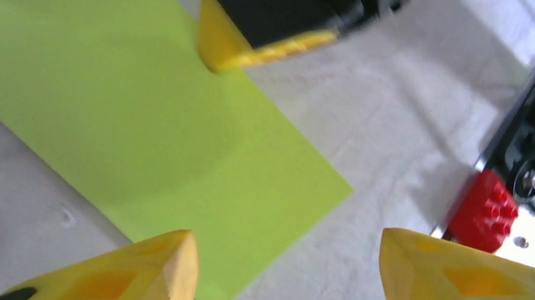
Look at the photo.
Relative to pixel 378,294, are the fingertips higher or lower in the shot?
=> higher
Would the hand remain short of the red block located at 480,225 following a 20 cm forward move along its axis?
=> no
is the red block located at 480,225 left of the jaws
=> no
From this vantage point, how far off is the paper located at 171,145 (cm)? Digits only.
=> 18.7
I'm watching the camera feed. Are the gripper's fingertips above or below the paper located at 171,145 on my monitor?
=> below
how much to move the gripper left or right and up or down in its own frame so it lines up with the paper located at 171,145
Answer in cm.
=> 6.0 to the left; 2.5 down
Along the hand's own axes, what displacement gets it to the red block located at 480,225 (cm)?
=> 14.0 to the right; 11.2 down; 12.6 forward
